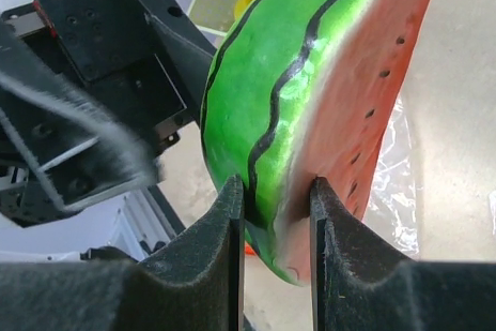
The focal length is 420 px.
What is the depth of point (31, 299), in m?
0.033
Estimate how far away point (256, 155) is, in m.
0.130
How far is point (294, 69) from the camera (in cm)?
12.1
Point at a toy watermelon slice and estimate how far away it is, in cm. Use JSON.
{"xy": [308, 72], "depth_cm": 11.8}
